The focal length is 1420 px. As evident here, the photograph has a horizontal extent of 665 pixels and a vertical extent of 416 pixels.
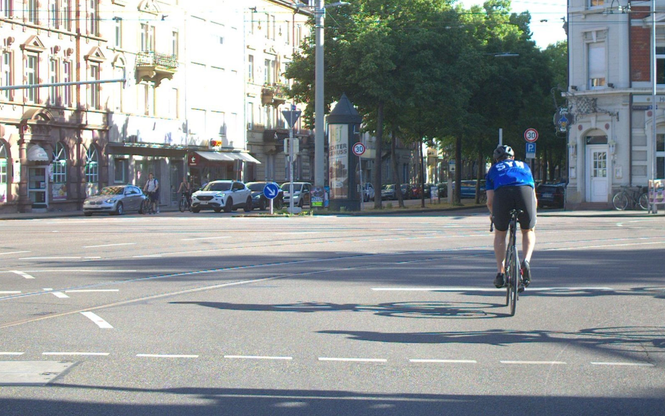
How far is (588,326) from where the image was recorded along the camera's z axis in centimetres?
1351

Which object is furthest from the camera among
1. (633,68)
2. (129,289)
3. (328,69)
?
(328,69)

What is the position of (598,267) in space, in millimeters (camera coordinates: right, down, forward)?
(3881, 864, 20723)

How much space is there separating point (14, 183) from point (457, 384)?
192 feet

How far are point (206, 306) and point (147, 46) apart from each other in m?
66.4

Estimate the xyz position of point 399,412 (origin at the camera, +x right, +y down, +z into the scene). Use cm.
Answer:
(41, 126, 880)

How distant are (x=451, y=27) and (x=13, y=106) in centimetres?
2128

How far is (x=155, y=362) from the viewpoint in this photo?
10715 millimetres

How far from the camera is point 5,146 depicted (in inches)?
2568

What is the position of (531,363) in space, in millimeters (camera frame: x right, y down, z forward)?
(1554, 1202, 11081)

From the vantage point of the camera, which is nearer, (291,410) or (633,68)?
(291,410)

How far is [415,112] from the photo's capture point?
255 ft

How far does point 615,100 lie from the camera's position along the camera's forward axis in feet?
192

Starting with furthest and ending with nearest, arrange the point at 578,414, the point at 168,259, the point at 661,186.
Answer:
1. the point at 661,186
2. the point at 168,259
3. the point at 578,414

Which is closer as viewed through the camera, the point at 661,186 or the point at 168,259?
the point at 168,259

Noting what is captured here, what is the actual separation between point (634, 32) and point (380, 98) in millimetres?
16610

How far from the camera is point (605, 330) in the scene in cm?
1318

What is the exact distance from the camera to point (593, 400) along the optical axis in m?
9.31

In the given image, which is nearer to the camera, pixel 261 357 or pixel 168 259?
pixel 261 357

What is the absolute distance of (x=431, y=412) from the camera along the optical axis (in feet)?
28.8

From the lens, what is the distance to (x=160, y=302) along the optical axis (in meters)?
15.2

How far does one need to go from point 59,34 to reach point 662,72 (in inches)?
1174

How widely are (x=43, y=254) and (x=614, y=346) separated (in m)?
13.9
